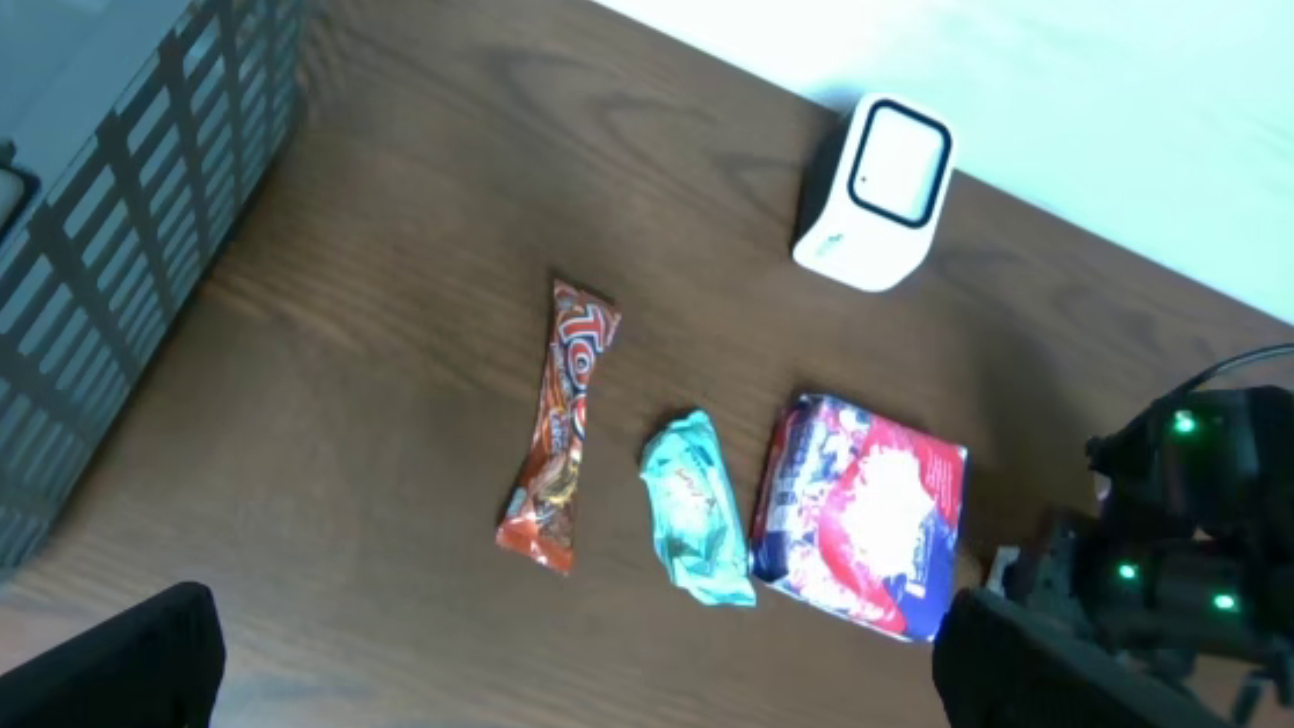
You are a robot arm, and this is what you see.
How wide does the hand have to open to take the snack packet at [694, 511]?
5.0cm
